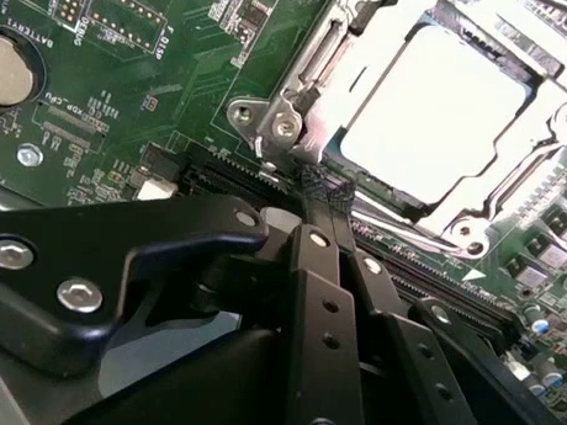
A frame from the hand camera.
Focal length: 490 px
depth check: point (332, 366) vs the green motherboard at pixel (132, 93), which is farther
1) point (332, 366)
2) the green motherboard at pixel (132, 93)
Answer: 2)
Find the depth of the cpu cover at pixel (376, 32).
1) 61 mm
2) 132 mm
3) 282 mm
4) 605 mm
Answer: 2)
How far back from the lens is point (412, 288)?
1) 85 mm
2) 123 mm
3) 179 mm
Answer: 3)
